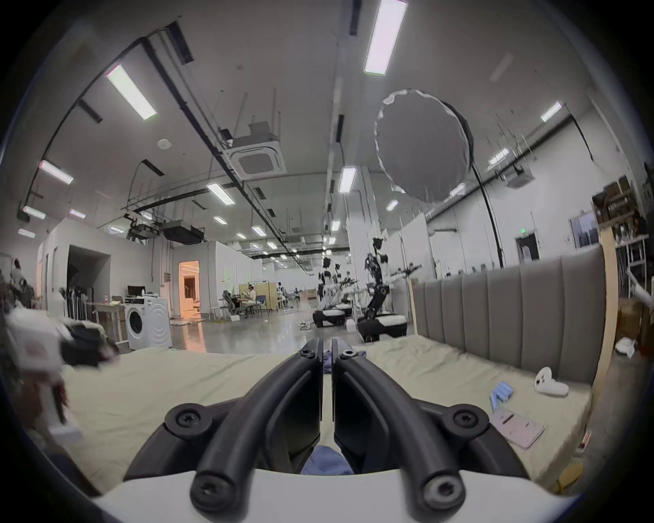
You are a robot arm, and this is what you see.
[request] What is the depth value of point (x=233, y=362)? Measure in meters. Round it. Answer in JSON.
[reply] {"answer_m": 0.91}
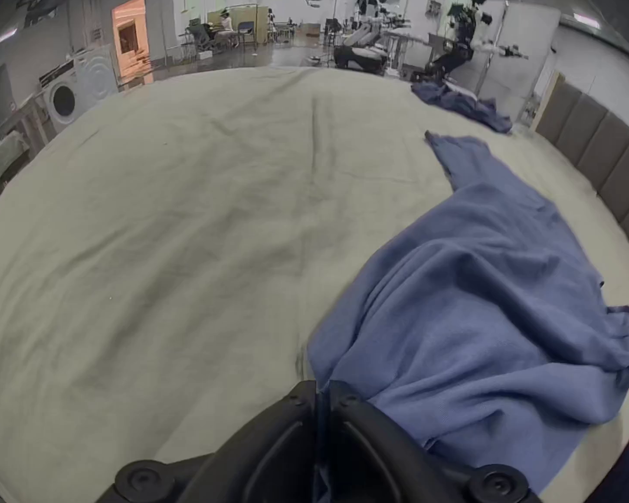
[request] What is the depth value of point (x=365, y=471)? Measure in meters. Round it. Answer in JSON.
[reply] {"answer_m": 0.06}
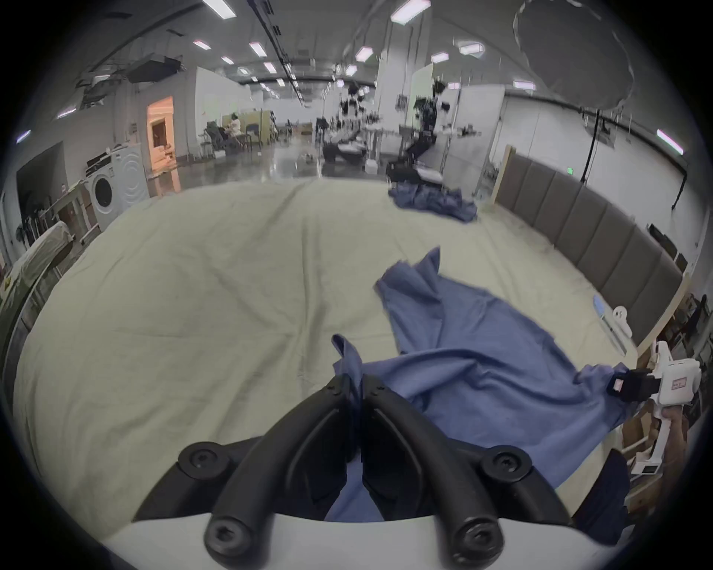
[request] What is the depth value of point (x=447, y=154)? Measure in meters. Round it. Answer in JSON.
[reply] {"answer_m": 2.85}
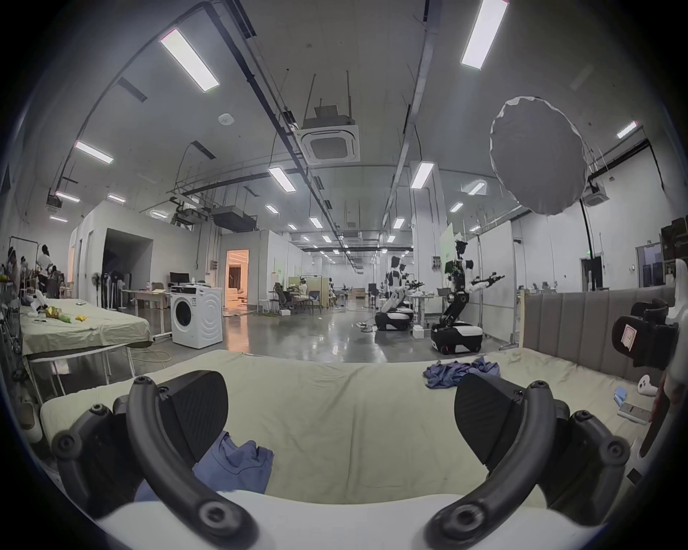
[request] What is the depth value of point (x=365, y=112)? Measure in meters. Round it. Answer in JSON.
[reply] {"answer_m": 4.10}
